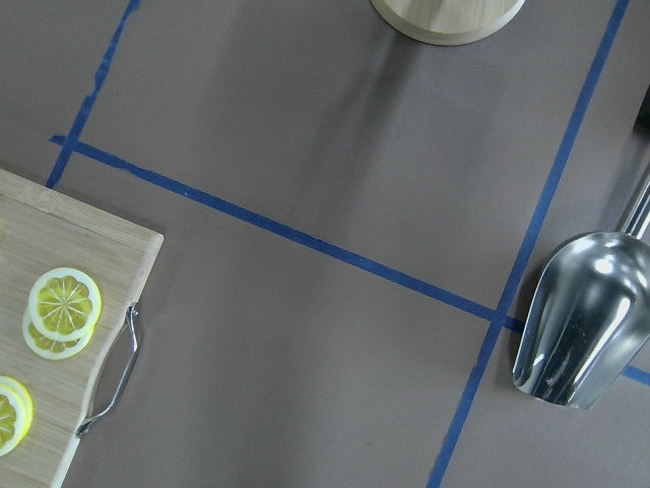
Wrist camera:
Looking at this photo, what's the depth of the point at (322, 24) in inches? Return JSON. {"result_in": 16.2}
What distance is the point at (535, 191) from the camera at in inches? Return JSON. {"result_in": 15.8}
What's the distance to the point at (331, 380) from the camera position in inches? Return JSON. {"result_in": 15.5}
